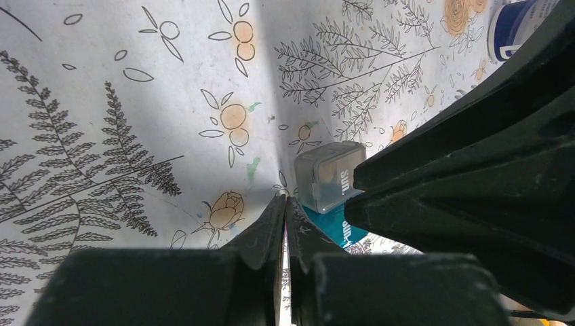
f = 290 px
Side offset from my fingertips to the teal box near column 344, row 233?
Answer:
3.1 cm right
